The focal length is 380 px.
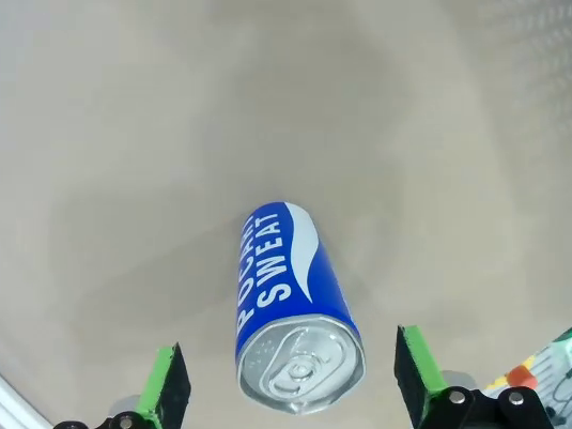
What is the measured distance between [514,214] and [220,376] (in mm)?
278

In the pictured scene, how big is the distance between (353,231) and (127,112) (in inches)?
6.72

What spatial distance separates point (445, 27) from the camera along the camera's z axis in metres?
0.223

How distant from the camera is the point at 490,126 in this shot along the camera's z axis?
0.250 meters

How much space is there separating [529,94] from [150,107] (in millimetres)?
269

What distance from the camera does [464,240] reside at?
0.917 feet

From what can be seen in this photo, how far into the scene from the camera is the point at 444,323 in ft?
1.003

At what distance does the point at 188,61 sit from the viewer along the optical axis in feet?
0.715

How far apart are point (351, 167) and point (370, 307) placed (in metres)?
0.114

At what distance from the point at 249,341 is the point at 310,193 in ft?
0.439

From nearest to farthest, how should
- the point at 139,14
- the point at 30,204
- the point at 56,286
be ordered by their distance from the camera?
the point at 139,14 → the point at 30,204 → the point at 56,286

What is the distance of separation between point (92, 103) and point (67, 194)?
65 millimetres

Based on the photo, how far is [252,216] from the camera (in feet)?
0.790

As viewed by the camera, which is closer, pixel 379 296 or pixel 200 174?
pixel 200 174

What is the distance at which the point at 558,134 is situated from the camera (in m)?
0.256

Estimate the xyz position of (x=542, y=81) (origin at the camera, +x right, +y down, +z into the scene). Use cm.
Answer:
(19.7, -10.5, 24.0)

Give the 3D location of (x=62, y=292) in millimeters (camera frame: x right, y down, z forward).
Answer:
(-174, 59, 262)

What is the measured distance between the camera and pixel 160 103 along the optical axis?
225 millimetres

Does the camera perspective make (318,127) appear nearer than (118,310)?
Yes

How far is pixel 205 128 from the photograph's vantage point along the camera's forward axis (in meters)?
0.234

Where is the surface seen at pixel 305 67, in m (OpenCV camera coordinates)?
(0.012, -0.090, 0.227)

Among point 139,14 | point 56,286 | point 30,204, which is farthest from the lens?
point 56,286

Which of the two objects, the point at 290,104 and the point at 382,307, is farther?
the point at 382,307
